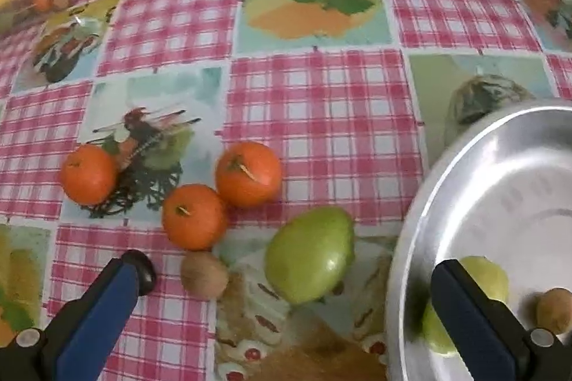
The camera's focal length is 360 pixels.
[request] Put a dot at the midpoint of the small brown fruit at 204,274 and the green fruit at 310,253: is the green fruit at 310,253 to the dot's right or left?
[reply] right
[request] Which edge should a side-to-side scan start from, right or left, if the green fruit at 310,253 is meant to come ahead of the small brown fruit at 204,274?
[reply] right
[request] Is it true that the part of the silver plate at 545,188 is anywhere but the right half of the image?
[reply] no
